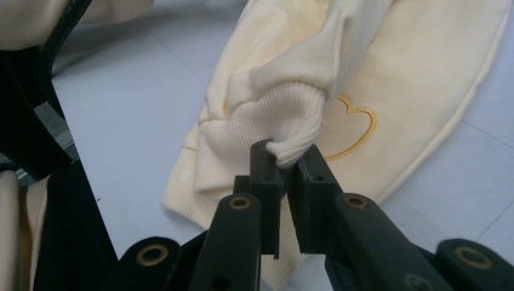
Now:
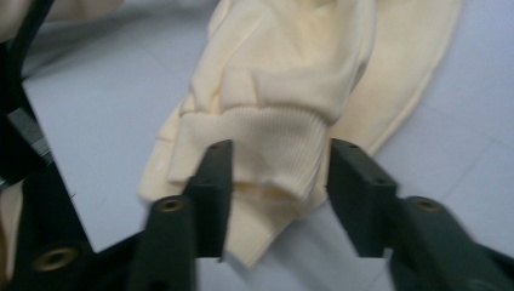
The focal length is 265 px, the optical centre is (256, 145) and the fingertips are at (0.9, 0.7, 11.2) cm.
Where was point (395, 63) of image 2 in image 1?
[435, 77]
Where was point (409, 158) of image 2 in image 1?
[447, 181]
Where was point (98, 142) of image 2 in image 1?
[123, 145]
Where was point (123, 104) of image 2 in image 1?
[146, 107]
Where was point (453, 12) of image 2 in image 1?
[501, 23]
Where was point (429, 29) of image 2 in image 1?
[473, 41]
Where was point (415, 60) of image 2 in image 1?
[457, 74]
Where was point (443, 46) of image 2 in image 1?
[488, 60]
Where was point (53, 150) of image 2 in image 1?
[80, 152]
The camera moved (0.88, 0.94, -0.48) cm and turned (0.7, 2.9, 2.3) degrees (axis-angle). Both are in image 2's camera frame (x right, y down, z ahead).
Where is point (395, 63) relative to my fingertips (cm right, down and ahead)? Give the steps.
Match in image 1: (435, 77)
Lens distortion: small
Corrected for the turn = (435, 77) rotated by (-0.7, -2.9, -2.3) degrees = (413, 76)
Shift in x = 413 − 395 = 18 px
Pixels from centre = 413 − 256 = 157 px
Depth = (focal length × move right − pixels from centre × move ahead) ÷ shift = (265 × 0.88 − 157 × (-0.48)) ÷ 18 = (233.2 − (-75.36)) ÷ 18 = 308.56 ÷ 18 = 17.1 cm
Right of the camera = (x − centre x) × depth ÷ focal length = (395 − 256) × 17.1 ÷ 265 = 9.0 cm
Down from the camera = (y − centre y) × depth ÷ focal length = (63 − 145) × 17.1 ÷ 265 = -5.3 cm
Offset = (right, down, depth) − fingertips = (9.0, -5.3, 17.1) − (0.9, 0.7, 11.2) = (8.1, -6.0, 5.9) cm
Is that point where the fingertips would close? no
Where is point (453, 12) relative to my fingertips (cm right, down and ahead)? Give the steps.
Match in image 1: (501, 23)
Lens distortion: small, but the shift is too small to rely on once the turn is undone
Depth ≈ 18.5 cm
Right of the camera ≈ 14.0 cm
Down from the camera ≈ -9.4 cm
Offset = (right, down, depth) − fingertips = (14.0, -9.4, 18.5) − (0.9, 0.7, 11.2) = (13.1, -10.1, 7.3) cm
Is that point where the fingertips would close? no
